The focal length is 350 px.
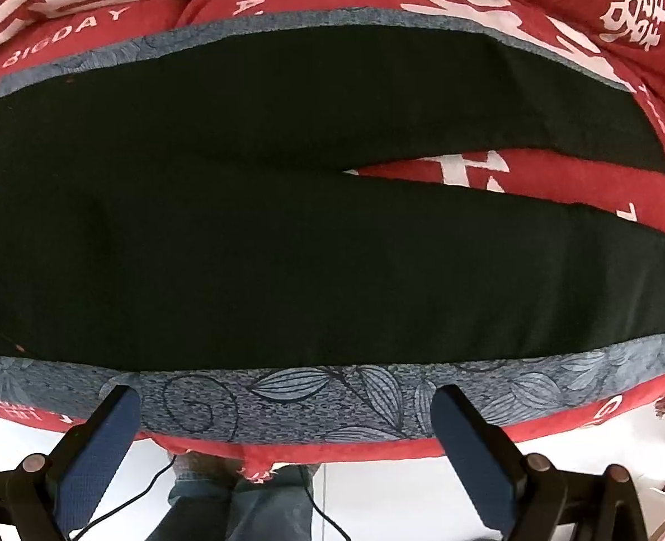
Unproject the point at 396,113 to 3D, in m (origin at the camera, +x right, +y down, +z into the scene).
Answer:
(0.048, -0.111, 0.227)

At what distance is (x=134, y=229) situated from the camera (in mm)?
195

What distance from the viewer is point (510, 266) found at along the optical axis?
21.2cm

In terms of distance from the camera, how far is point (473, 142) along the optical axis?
0.229 metres

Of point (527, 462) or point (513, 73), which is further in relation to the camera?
point (513, 73)

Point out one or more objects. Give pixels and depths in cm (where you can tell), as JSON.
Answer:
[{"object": "thin black cable", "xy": [327, 519]}, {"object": "black pants", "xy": [237, 256], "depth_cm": 19.8}]

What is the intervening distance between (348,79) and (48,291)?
269mm

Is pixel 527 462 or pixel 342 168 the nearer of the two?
pixel 527 462

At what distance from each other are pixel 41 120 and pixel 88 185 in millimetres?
116

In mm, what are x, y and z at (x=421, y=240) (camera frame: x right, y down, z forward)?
(55, -18, 207)

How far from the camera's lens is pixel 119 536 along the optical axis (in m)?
0.550

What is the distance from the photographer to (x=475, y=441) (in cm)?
7.9

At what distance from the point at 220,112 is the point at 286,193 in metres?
0.086

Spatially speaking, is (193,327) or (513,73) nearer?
(193,327)

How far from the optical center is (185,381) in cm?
19.4

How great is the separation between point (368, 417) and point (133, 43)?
1.280 ft

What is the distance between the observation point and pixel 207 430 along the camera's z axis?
199mm

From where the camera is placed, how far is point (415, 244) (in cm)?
20.7
